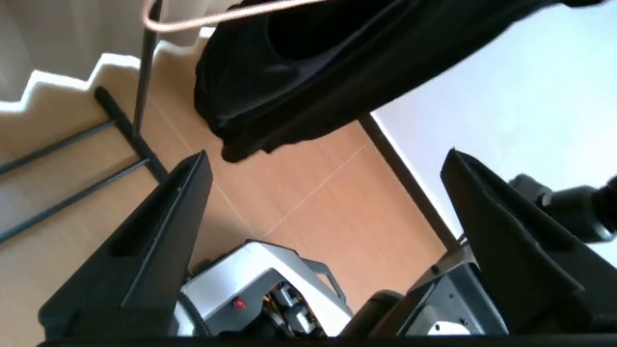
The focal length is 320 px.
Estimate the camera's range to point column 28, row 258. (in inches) 33.7 inches
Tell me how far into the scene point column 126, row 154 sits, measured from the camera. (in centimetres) 105.2 centimetres
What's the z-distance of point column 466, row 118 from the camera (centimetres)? 129.6 centimetres
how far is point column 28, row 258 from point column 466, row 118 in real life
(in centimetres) 156.8 centimetres
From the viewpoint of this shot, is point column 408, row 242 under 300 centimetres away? Yep
